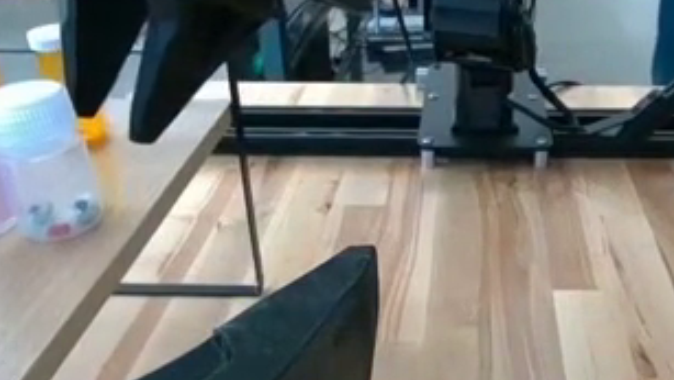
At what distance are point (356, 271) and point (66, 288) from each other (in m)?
0.23

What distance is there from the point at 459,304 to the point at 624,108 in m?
0.31

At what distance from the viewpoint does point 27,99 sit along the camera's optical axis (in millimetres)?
318

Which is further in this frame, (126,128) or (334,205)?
(334,205)

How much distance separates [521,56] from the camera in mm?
624

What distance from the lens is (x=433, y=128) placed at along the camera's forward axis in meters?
0.68

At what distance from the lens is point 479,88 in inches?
25.52

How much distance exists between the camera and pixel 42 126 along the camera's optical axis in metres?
0.32

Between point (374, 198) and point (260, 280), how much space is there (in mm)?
141

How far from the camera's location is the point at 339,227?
1.947 feet

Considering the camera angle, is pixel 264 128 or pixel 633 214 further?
pixel 264 128

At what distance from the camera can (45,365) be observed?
274 mm

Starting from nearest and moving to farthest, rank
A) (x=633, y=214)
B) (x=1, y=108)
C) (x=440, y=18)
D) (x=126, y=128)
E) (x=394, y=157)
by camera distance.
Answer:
(x=1, y=108)
(x=126, y=128)
(x=633, y=214)
(x=440, y=18)
(x=394, y=157)

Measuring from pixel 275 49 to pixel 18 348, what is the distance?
163.6 cm

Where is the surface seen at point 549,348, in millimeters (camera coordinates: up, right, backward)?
(-102, 137, -446)

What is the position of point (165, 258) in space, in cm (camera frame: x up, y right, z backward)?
(-5.1, -12.5, -58.0)

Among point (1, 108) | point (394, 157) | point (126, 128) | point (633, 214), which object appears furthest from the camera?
point (394, 157)

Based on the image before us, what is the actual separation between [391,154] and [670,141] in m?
0.27

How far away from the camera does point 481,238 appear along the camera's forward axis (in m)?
0.56

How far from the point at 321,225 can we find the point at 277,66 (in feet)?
4.41

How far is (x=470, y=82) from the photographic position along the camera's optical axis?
0.65 m

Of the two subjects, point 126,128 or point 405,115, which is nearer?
point 126,128

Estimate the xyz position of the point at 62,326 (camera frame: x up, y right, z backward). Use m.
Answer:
(-0.049, -0.097, -0.286)
